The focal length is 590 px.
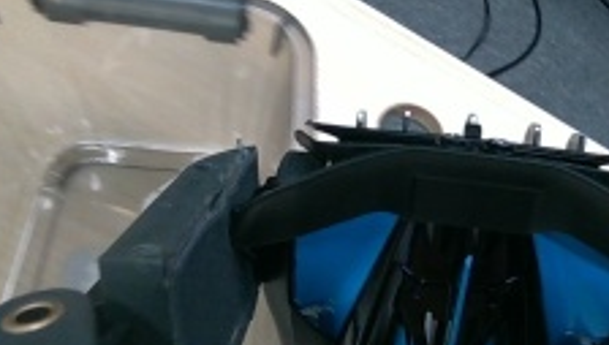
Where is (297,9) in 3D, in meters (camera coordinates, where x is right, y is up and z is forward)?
(-0.004, 0.126, 0.457)

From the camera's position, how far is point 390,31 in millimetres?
462

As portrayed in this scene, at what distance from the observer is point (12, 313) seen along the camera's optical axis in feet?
0.225

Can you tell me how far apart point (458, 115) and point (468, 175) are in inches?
14.64

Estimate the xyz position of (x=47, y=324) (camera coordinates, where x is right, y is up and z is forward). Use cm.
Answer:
(-2.6, -1.6, 6.6)

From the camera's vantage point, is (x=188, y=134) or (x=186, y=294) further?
(x=188, y=134)

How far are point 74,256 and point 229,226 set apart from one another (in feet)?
0.978

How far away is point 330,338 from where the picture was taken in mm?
94

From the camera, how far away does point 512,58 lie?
1288mm

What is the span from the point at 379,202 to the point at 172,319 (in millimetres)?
29

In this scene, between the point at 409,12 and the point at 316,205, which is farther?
the point at 409,12

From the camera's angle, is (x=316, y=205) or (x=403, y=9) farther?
(x=403, y=9)

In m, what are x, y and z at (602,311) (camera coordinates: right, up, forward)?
(0.044, -0.021, 0.082)

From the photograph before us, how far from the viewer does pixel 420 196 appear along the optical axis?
0.257 feet

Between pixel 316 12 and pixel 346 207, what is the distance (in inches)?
15.74

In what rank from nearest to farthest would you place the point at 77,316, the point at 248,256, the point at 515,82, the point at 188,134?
the point at 77,316, the point at 248,256, the point at 188,134, the point at 515,82

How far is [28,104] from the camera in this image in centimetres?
34.1

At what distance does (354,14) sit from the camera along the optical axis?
0.465 meters

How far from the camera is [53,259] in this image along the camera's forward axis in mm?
355

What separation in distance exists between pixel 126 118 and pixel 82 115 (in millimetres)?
24

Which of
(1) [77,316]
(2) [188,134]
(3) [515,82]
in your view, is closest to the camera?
(1) [77,316]

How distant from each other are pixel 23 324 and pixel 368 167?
0.043m

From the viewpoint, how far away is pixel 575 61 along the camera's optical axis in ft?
4.300
